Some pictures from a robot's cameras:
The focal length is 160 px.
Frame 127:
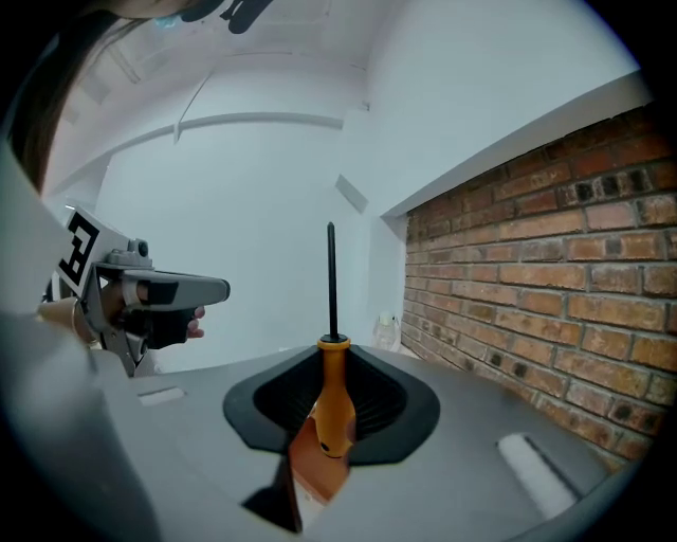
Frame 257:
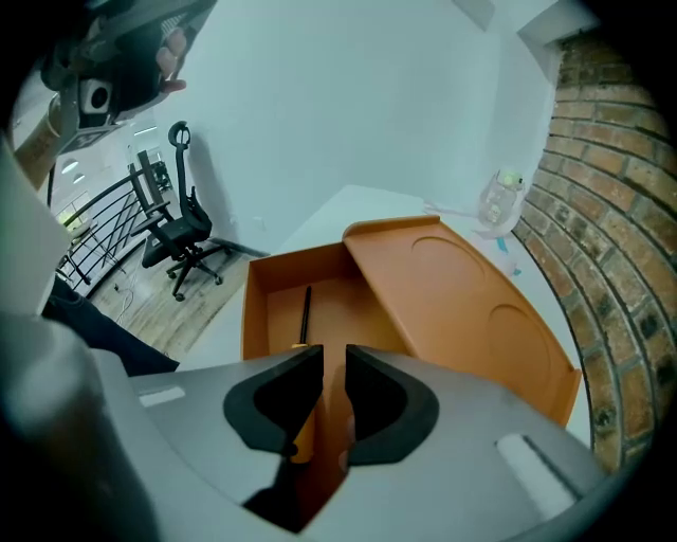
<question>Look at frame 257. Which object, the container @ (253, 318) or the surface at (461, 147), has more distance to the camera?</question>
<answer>The surface at (461, 147) lies farther out.</answer>
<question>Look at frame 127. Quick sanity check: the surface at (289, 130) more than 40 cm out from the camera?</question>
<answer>yes</answer>
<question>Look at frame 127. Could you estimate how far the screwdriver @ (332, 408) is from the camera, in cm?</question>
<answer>I'd say 9.4 cm.</answer>
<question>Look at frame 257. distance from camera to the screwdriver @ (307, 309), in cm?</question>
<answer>Its depth is about 17.4 cm.</answer>
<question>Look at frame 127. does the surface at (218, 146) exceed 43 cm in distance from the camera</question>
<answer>yes</answer>
